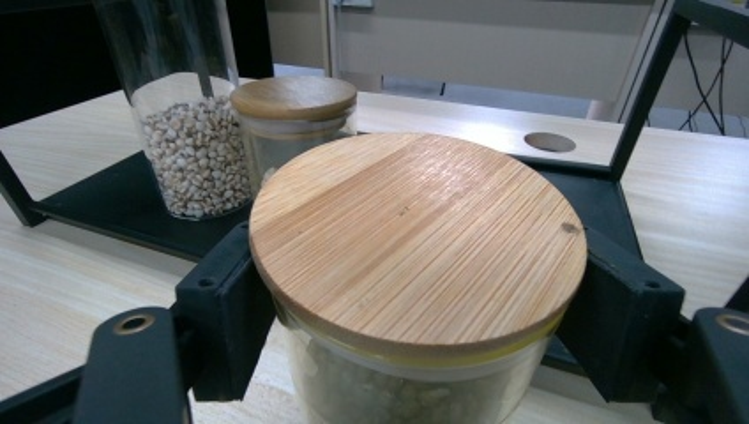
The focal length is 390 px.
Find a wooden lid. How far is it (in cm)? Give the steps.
Position in the image: (417, 237)
Edges: (251, 246), (585, 246)
Size in the image = 585 − 251 = 334 px
Real size ≈ 6.7 cm
Distance from the camera = focal length × real size / size in the image = 390 × 6.7 / 334 = 7.8 cm
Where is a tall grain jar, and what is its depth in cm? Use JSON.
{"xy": [297, 110], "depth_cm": 21.3}
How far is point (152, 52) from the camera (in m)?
0.220
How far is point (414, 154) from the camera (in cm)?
11.2
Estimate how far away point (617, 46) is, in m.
1.498
